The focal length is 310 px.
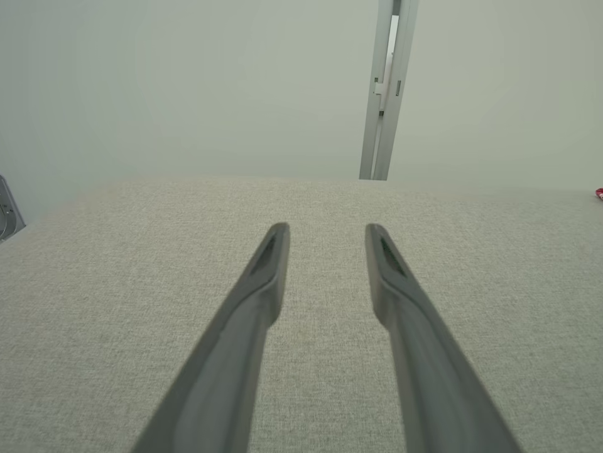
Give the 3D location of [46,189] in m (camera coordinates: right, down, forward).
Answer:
(-0.721, -0.106, 0.877)

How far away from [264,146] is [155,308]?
609 millimetres

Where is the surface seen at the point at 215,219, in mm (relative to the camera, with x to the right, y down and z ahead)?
(-103, -8, 376)

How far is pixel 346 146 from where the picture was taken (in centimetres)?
79.6

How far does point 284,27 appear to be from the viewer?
0.659m

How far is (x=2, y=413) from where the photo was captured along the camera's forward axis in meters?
0.194

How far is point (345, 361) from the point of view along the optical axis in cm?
22.3

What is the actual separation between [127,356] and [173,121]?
68.1 centimetres

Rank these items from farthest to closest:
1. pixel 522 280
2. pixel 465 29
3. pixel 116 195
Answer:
pixel 465 29 → pixel 116 195 → pixel 522 280

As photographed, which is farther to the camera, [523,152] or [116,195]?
[523,152]

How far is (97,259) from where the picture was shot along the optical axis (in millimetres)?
315

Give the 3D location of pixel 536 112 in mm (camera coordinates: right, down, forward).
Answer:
(598, -290, 726)

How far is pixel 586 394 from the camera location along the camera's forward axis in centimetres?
20.1

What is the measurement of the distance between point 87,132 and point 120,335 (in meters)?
0.759

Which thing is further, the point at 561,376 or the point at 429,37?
the point at 429,37

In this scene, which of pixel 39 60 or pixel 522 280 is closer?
pixel 522 280

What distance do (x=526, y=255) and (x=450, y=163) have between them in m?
0.546

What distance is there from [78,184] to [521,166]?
1232mm

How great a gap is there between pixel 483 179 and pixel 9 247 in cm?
96.4

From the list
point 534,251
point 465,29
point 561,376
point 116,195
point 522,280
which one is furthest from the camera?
point 465,29

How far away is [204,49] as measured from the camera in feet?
2.253

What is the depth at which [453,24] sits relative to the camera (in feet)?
2.084

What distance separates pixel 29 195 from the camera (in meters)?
0.888
